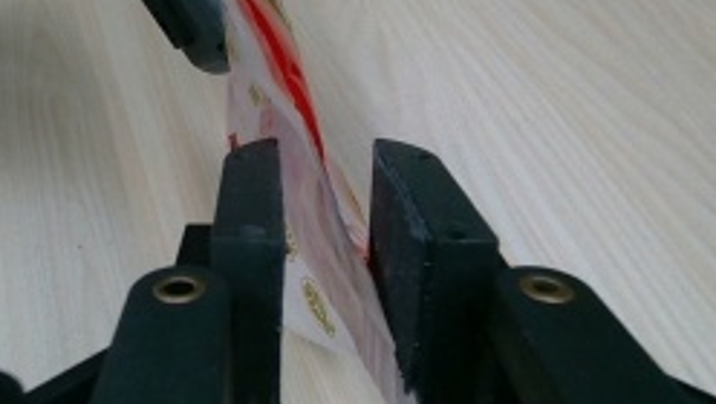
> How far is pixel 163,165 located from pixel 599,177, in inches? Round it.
9
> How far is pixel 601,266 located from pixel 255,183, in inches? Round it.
10
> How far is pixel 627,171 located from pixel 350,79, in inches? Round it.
6
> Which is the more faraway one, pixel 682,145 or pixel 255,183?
pixel 682,145
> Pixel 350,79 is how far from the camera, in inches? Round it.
13
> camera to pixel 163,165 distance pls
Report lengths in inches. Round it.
12
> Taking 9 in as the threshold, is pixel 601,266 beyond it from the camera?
Yep
